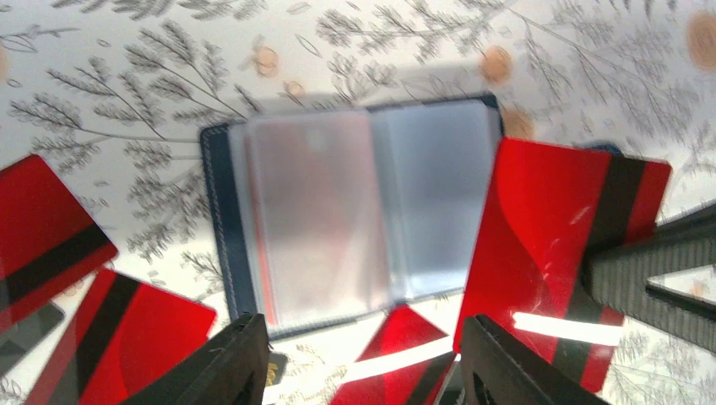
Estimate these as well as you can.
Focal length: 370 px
Moving the red credit card near x=56, y=245 away from the photo's centre by pulling: which side is the puller on, right or left? Return JSON.
Answer: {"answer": "left"}
If a crop mistakenly cut the red credit card near x=56, y=245 out of the photo, which half was kept, right or left? Return JSON.
Answer: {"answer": "right"}
